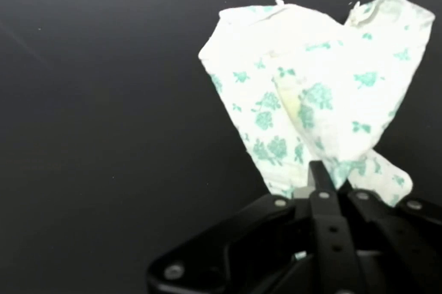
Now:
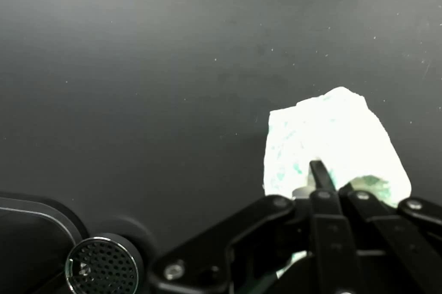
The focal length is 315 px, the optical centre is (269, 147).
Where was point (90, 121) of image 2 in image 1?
[154, 221]
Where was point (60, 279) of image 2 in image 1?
out of view
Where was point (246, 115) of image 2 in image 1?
hidden
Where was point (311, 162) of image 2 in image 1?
moved
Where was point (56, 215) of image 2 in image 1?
out of view
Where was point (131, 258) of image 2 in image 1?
out of view
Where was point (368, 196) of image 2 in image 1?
on the gripper
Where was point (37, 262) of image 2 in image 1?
out of view
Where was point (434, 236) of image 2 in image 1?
on the gripper
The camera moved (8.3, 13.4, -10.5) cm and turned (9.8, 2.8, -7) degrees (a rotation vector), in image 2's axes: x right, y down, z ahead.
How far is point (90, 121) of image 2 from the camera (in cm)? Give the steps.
Match in image 1: (154, 221)
Lens distortion: small
With the camera's turn undone = (154, 221) rotated by (-9.8, -2.8, 7) degrees = (117, 266)
Parallax in y = 266 − 121 = 145 px
Pixels from centre = 266 − 147 = 119 px
Depth = (focal length × move down − pixels from centre × move ahead) ÷ parallax = (315 × 13.4 − 119 × (-10.5)) ÷ 145 = (4221 − (-1249.5)) ÷ 145 = 5470.5 ÷ 145 = 37.7 cm
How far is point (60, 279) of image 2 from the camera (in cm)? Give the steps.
Match in image 1: out of view, so can't triangulate
Depth by eye ≈ 37.2 cm
